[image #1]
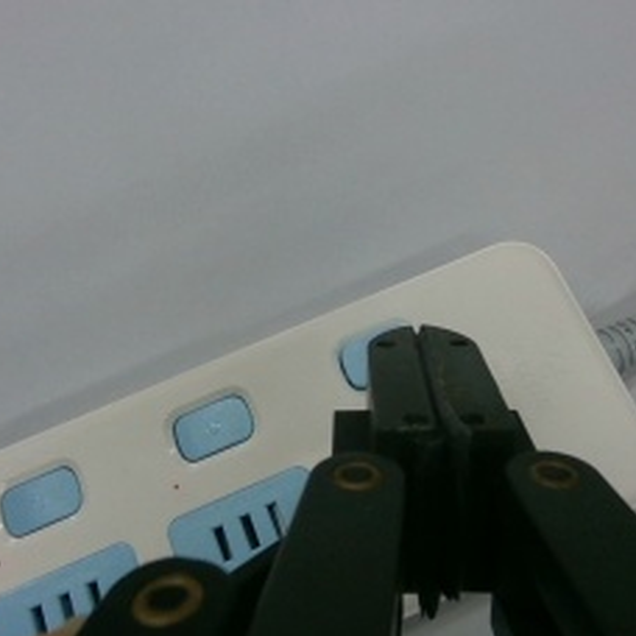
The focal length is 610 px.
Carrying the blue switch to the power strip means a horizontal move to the right in the frame.
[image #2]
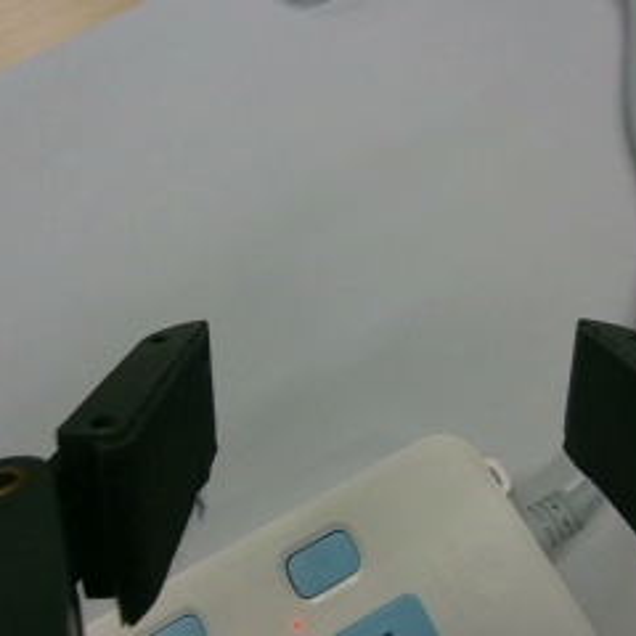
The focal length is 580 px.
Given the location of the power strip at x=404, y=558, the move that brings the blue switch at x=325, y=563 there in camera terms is 20 mm right, 1 mm up and 1 mm forward.
